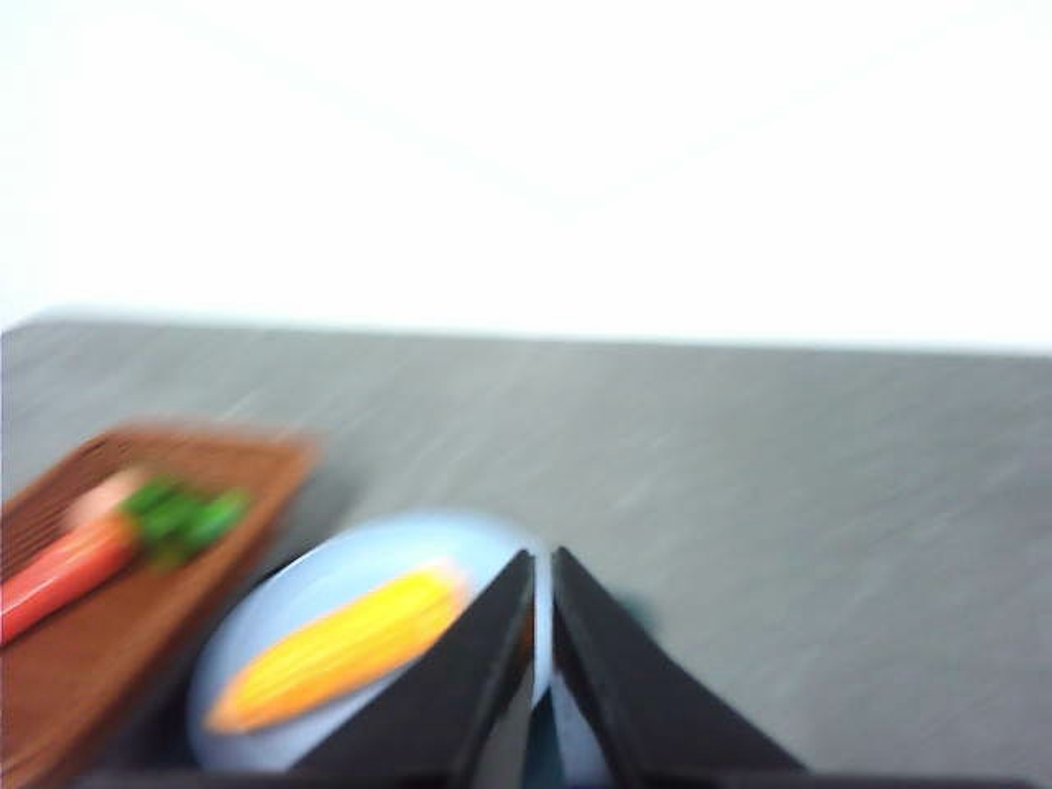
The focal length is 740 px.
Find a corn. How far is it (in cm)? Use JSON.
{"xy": [337, 645], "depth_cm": 40.7}
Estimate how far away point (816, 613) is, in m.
0.461
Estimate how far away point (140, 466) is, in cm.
57.8
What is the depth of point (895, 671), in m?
0.421
